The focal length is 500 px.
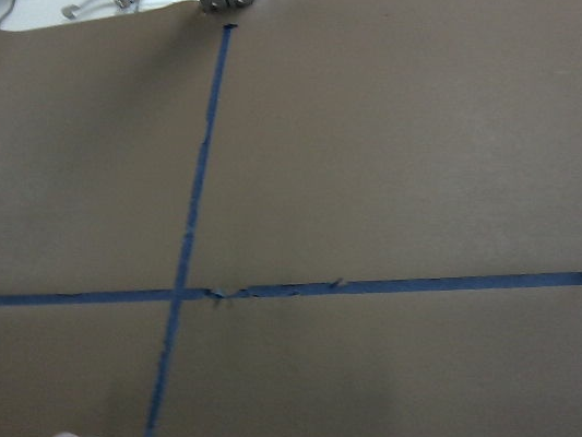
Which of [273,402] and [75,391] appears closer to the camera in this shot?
[273,402]

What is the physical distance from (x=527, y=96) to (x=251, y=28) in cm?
31.4

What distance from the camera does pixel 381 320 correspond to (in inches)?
14.65

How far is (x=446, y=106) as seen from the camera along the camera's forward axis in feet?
1.53

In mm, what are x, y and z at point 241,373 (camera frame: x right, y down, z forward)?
(-36, 113, 373)

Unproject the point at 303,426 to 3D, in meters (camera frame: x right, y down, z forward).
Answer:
(0.008, 0.140, 0.345)

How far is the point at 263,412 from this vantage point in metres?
0.35

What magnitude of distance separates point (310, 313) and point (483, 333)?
0.405 ft

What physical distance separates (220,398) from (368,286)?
136 mm

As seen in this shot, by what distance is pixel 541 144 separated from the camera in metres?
0.42

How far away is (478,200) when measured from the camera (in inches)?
16.07

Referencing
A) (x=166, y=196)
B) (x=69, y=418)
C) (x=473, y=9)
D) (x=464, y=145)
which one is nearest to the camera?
(x=69, y=418)

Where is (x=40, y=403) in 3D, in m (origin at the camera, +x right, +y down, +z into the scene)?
(-0.192, 0.142, 0.392)

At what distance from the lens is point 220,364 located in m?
0.38

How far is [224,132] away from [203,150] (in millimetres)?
28

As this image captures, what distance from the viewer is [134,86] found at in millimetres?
574

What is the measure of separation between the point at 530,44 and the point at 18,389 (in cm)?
54.9

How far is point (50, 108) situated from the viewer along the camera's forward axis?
0.58 metres

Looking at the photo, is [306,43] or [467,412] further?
[306,43]

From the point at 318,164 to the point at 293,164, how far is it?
0.078 feet

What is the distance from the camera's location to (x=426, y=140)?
451 millimetres

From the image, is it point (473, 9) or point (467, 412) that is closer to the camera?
point (467, 412)

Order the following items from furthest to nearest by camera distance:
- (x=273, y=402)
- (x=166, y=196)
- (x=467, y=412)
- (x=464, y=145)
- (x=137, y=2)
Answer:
1. (x=137, y=2)
2. (x=166, y=196)
3. (x=464, y=145)
4. (x=273, y=402)
5. (x=467, y=412)
